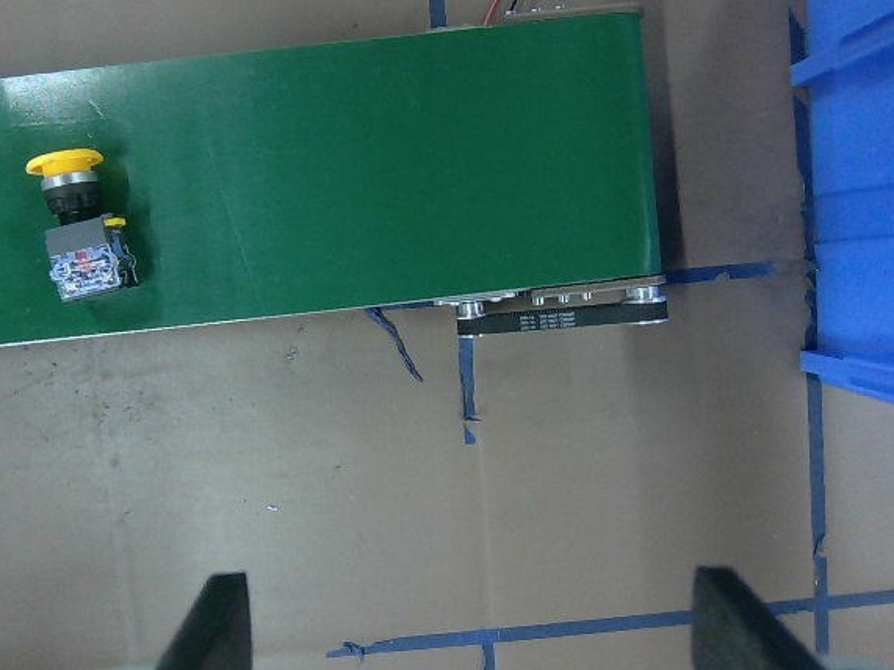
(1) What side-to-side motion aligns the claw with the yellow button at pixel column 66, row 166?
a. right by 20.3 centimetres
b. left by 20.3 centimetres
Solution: b.
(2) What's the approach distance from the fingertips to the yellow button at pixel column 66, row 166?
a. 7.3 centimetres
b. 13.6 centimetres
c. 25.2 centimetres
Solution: c.
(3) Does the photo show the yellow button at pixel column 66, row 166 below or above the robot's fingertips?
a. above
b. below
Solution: a.
